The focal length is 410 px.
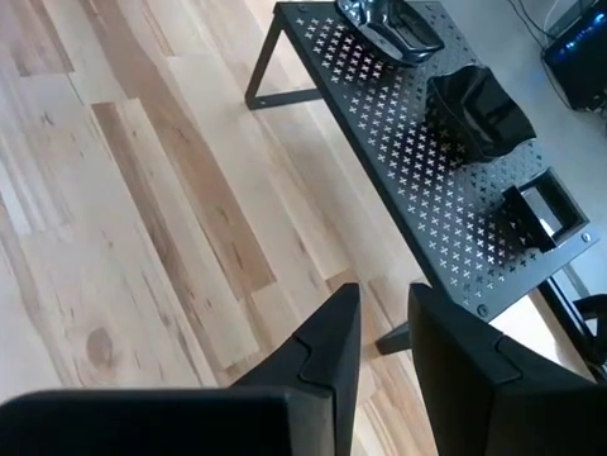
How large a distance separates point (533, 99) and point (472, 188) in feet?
7.84

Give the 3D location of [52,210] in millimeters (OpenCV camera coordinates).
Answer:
(-206, -14, 362)

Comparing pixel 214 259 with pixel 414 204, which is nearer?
pixel 414 204

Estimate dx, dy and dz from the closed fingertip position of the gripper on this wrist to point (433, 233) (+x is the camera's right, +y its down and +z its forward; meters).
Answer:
(0.079, -0.014, 0.205)

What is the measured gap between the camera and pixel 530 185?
35.7cm

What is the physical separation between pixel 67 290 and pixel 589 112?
304.4 cm

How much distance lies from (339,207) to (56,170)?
0.27m

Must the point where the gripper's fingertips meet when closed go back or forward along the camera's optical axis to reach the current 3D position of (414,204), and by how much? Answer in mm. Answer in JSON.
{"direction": "forward", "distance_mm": 208}

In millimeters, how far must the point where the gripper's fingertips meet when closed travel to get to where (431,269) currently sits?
205

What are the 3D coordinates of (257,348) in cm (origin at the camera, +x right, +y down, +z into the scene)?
(-3.9, 10.7, 36.8)

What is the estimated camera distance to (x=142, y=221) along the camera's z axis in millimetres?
382

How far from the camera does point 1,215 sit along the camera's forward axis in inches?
13.74

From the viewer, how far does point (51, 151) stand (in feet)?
1.25

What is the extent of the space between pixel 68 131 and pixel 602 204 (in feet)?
8.34

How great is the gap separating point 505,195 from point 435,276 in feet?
0.38

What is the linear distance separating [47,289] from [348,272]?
0.26 meters

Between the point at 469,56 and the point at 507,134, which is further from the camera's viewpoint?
the point at 469,56

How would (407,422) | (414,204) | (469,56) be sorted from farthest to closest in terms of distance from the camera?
(469,56) → (407,422) → (414,204)

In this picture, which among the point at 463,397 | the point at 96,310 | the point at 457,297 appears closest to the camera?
the point at 463,397

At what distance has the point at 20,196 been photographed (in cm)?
35.9

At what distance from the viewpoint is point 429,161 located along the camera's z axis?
344 millimetres

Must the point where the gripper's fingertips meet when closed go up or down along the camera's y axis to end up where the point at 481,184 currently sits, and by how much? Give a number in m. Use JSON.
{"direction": "up", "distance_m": 0.058}

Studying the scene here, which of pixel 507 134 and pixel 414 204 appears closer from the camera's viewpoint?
pixel 414 204

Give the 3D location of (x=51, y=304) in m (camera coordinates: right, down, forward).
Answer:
(-0.190, 0.058, 0.333)

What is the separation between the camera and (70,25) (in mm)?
440

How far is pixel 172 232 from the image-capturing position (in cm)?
38.7

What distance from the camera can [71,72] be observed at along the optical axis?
42.0cm
